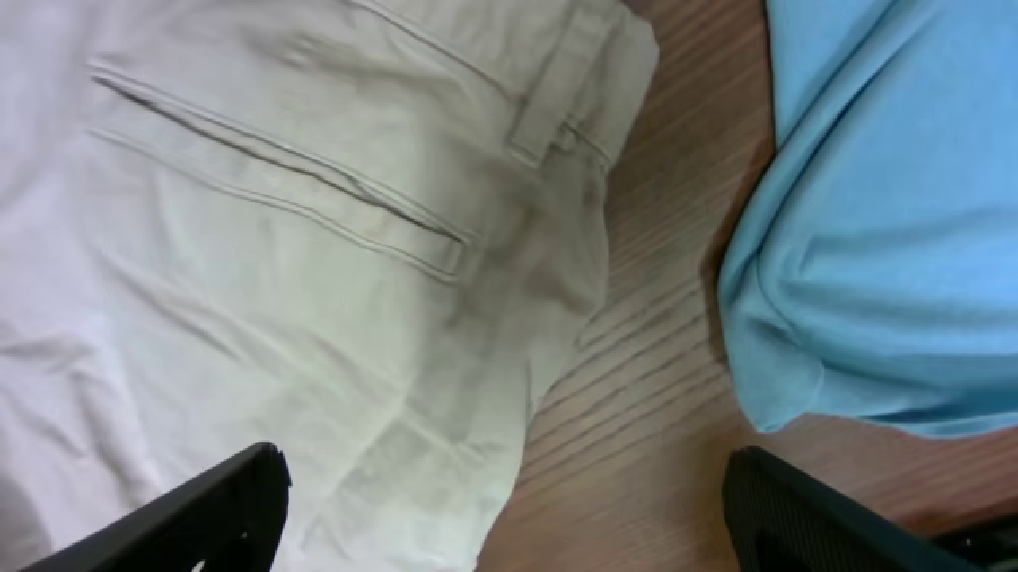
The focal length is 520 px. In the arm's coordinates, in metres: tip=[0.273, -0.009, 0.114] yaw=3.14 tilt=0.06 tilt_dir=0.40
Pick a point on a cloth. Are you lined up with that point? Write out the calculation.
Cloth: pixel (306, 256)
Spot straight below the gripper: (523, 236)
Gap right in the image ~ -0.092 m
Gap up in the image ~ -0.011 m
Image right, in the arm's axes = (cos(yaw), sin(yaw)) = (cos(3.14), sin(3.14)) = (-1.000, 0.002)
Image up, in the arm's axes = (-sin(yaw), cos(yaw)) = (-0.002, -1.000)
Move = gap right * image right + gap up * image up = -0.092 * (-1.000, 0.002) + (-0.011) * (-0.002, -1.000) = (0.092, 0.011) m
Target = tip + move = (0.273, -0.009) + (0.092, 0.011) = (0.365, 0.002) m
Length of the move = sqrt(0.092**2 + 0.011**2) = 0.093 m
Lined up (within 0.02 m)? 0.093 >= 0.02, so no
